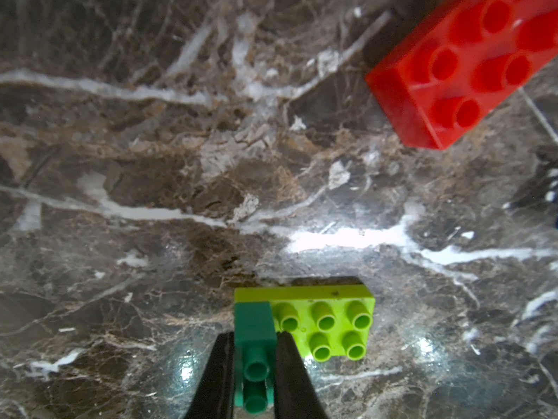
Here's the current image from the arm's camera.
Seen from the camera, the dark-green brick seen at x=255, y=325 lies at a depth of 89 millimetres.
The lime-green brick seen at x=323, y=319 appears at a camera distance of 107 millimetres.
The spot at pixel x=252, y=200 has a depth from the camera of 98 millimetres.
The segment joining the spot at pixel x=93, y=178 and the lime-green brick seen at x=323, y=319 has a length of 109 millimetres.
